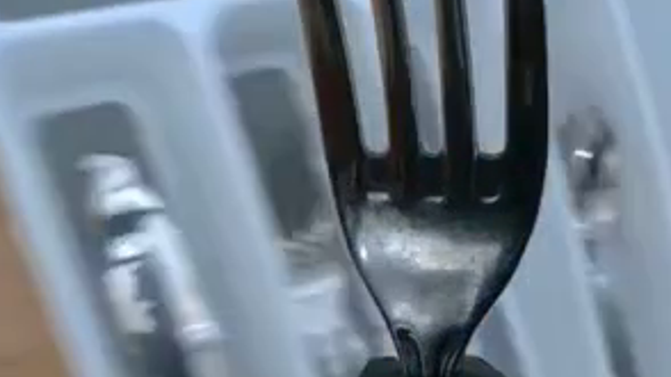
The z-distance from the camera to the fork at <421, 193> is 4 in.
The spot at <124, 19> appears at a camera distance of 8 in.
Relative to the camera, the spot at <578, 69> sits at a depth of 13 in.
From the lens, the spot at <603, 341> is about 13 in away.
In camera coordinates, the spot at <473, 254> has a depth of 4 in.
Looking through the camera, the spot at <233, 181> is about 9 in away.
Of the spot at <213, 158> and the spot at <637, 12>, the one sitting further away is the spot at <637, 12>.
